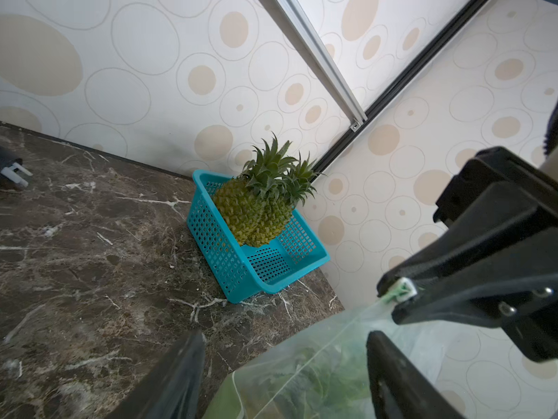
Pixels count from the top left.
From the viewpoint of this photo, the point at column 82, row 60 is 38.6 cm away.
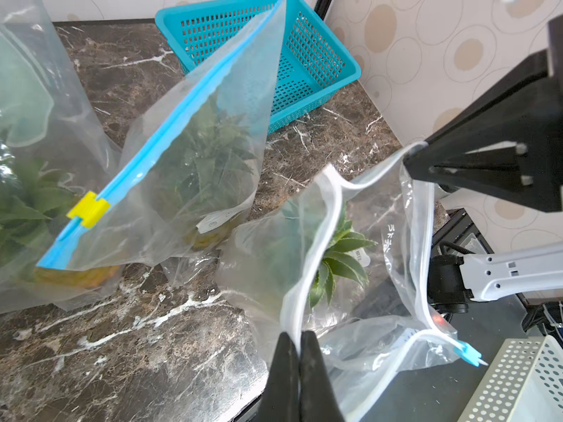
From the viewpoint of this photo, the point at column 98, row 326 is 33.3 cm away.
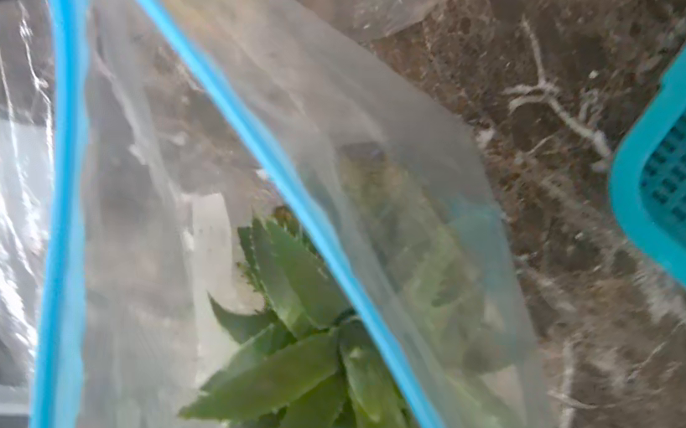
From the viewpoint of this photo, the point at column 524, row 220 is 38.1 cm away.
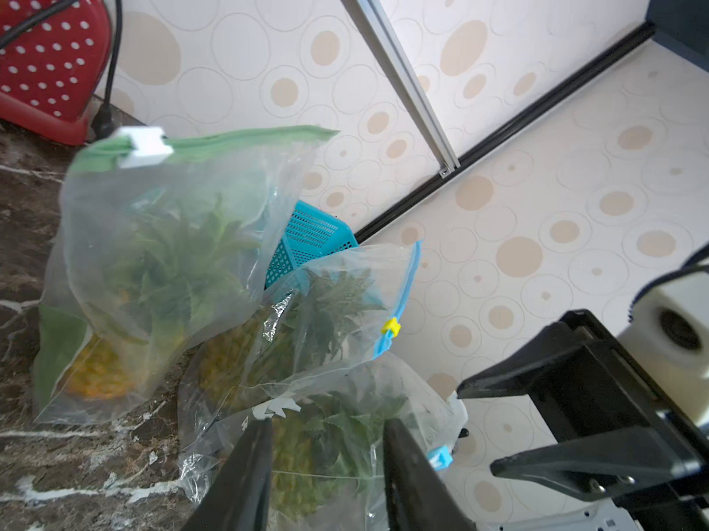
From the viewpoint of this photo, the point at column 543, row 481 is 19.0 cm away.
